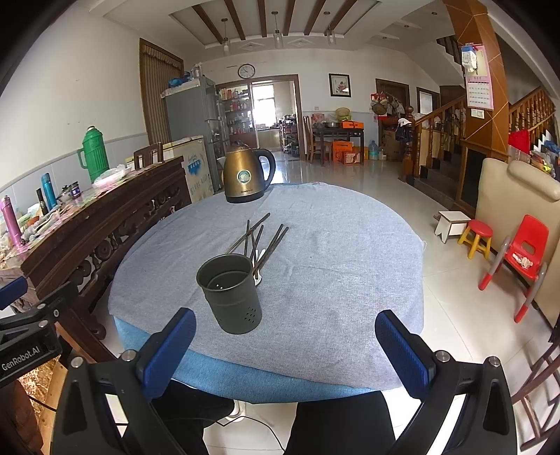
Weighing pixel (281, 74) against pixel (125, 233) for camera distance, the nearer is pixel (125, 233).
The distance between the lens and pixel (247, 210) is 66.6 cm.
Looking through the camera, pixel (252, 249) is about 47.8 cm away.
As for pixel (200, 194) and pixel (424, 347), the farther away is pixel (200, 194).
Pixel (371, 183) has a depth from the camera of 282.0 cm.
